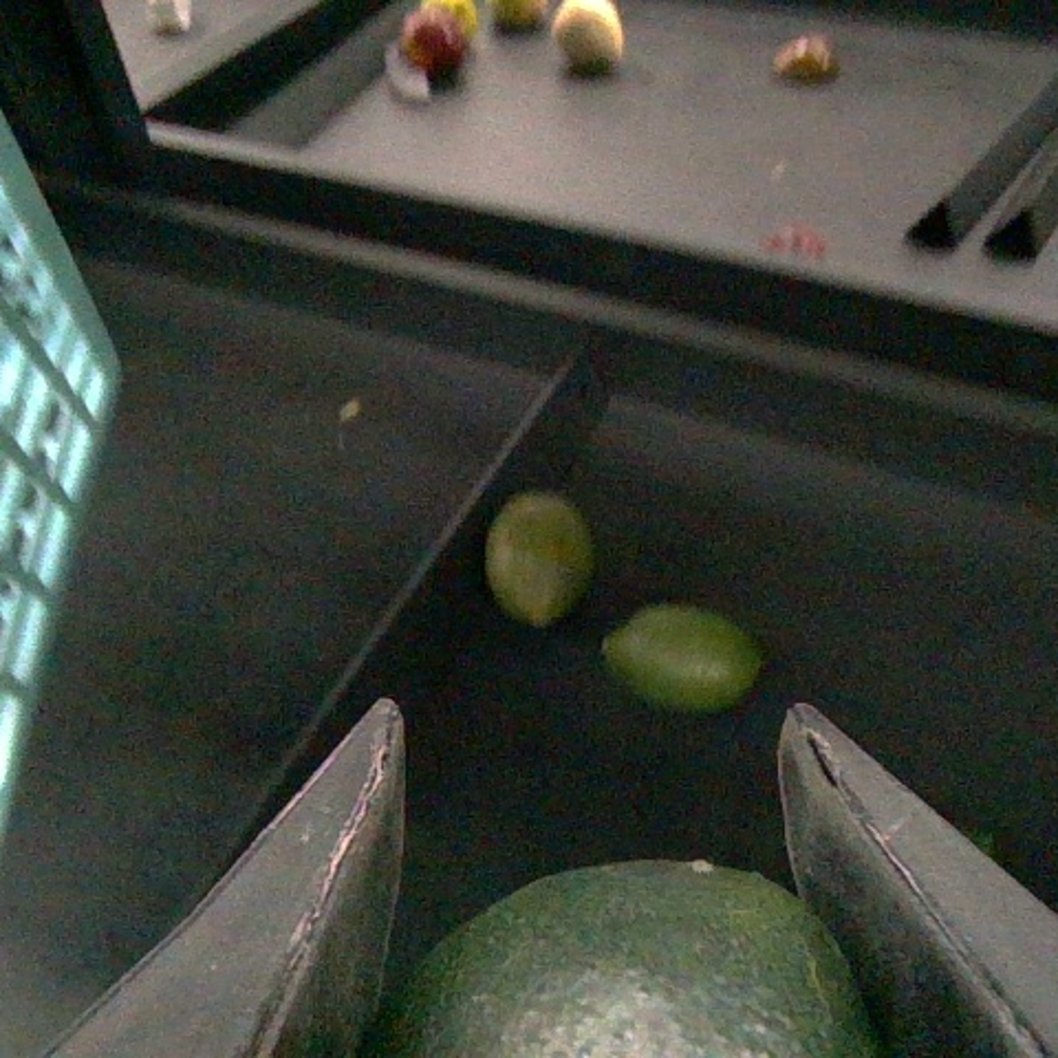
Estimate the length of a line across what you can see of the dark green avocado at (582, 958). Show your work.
True span ≈ 3.7 cm
Edges: (433, 958), (843, 958)
Span in pixels = 843 - 433 = 410 px
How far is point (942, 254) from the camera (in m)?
0.799
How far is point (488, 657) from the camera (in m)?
0.529
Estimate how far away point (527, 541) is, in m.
0.533
